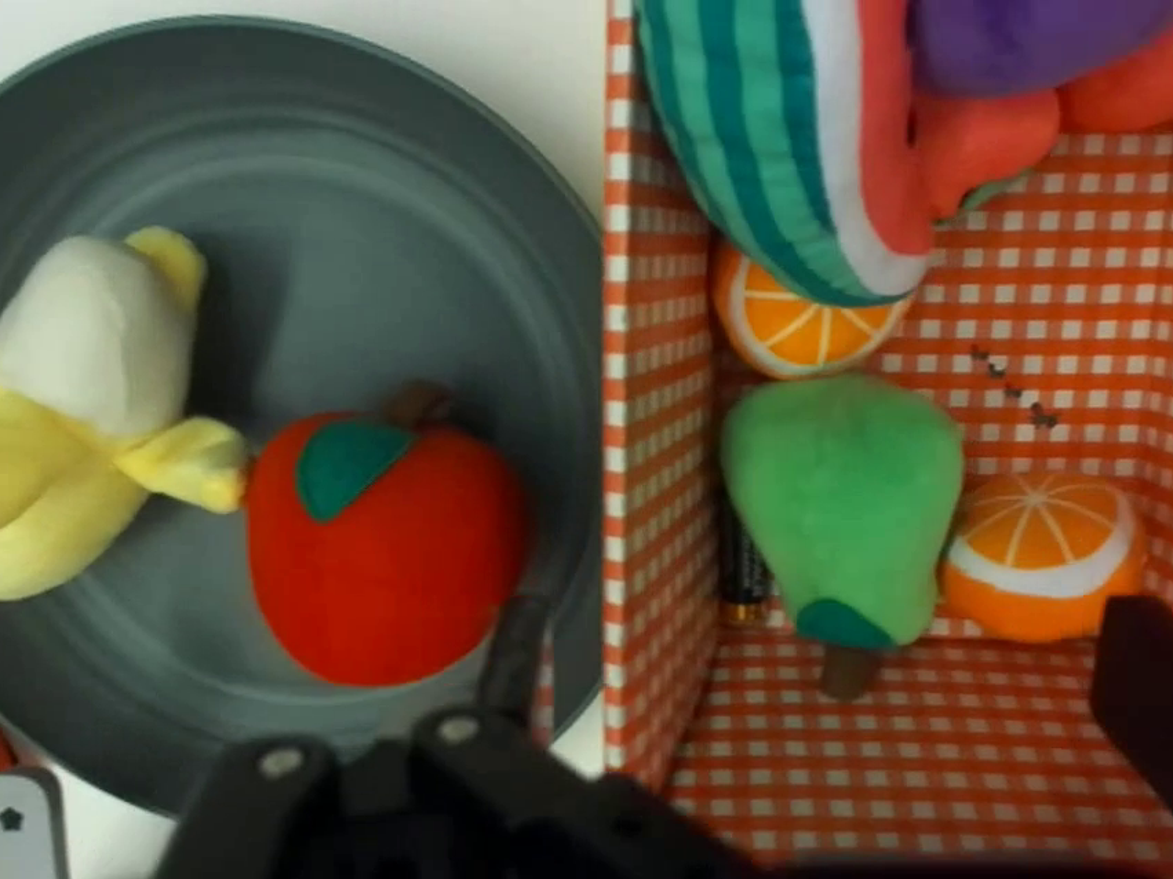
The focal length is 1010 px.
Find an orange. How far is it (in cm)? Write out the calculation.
Location: (1042, 566)
Endpoints: (1042, 476), (1042, 642)
Apparent span = 642 - 476 = 166 px
Real span: about 4.8 cm
Depth = focal length * real span / apparent span = 1010 * 4.8 / 166 = 29.2 cm
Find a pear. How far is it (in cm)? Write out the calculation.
Location: (841, 498)
Endpoints: (801, 380), (927, 627)
Apparent span = sqrt((927 - 801)^2 + (627 - 380)^2) = 277 px
Real span: about 8.0 cm
Depth = focal length * real span / apparent span = 1010 * 8.0 / 277 = 29.2 cm
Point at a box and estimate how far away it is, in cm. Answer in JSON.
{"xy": [656, 498], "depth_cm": 25.6}
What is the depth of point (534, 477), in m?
0.33
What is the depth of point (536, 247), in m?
0.31
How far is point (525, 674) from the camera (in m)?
0.13
